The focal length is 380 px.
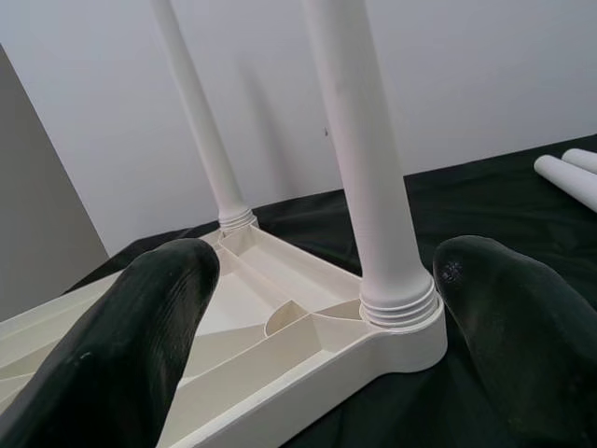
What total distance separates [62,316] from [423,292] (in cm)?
40.6

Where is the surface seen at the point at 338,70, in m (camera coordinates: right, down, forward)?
(0.023, -0.083, 0.209)

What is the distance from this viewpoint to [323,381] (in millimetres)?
217

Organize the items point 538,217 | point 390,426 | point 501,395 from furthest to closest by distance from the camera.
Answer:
point 538,217
point 390,426
point 501,395

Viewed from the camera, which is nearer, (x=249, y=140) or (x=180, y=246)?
(x=180, y=246)

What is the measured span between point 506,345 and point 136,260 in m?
0.077

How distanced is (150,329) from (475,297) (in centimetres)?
6.8

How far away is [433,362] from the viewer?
231 millimetres

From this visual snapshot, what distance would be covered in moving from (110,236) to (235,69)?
1.478 ft

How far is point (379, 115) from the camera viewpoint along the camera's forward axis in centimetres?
21.7

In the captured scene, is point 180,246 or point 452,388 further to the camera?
point 452,388

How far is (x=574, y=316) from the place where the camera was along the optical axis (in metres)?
0.062

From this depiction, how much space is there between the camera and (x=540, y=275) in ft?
0.231

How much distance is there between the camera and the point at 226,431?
194 mm

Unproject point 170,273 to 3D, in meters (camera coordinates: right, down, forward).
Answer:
(-0.025, 0.011, 0.076)

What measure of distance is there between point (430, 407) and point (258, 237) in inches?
12.70

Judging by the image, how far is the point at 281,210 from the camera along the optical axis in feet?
2.069

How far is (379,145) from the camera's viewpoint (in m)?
0.220

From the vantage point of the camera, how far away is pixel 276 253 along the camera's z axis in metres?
0.442

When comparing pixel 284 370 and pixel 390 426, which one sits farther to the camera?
pixel 284 370

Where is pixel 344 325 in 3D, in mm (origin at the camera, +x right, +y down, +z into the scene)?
(32, 71, 254)

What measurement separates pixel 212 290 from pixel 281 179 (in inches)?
22.33

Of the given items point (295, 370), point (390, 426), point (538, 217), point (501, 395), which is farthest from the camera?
point (538, 217)
